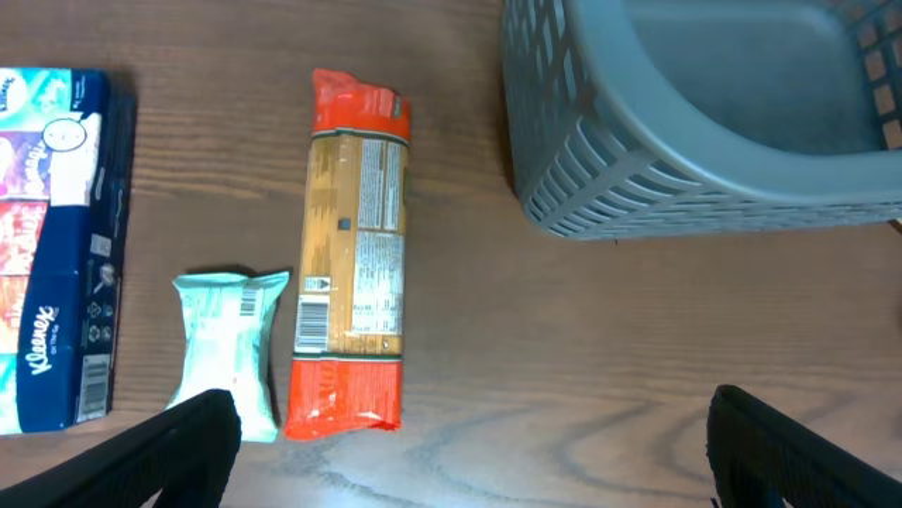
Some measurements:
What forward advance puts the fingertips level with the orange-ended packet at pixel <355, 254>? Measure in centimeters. About 25 cm.
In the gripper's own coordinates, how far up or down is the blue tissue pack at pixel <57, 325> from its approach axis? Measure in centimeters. The gripper's vertical error to the blue tissue pack at pixel <57, 325>, expressed in its own frame, is 11 cm down.
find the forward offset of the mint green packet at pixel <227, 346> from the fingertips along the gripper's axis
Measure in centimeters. Approximately 20 cm.
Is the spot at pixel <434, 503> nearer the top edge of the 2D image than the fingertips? No.
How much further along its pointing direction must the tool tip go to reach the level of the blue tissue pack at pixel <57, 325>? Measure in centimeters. 18 cm more.
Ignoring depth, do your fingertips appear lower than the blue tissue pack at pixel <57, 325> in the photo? Yes.
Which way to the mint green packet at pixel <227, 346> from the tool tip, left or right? Left, I think.
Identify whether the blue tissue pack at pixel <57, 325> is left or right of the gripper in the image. Pretty sure it's left.
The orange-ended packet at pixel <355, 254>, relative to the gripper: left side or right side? I'm going with left.
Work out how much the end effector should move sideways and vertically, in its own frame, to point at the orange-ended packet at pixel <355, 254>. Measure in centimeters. Move the gripper 8 cm to the left and 9 cm down.
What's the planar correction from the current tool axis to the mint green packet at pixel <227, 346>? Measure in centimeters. In the tool frame, pointing the fingers straight at the mint green packet at pixel <227, 346> calls for a shift of 17 cm to the left and 14 cm down.
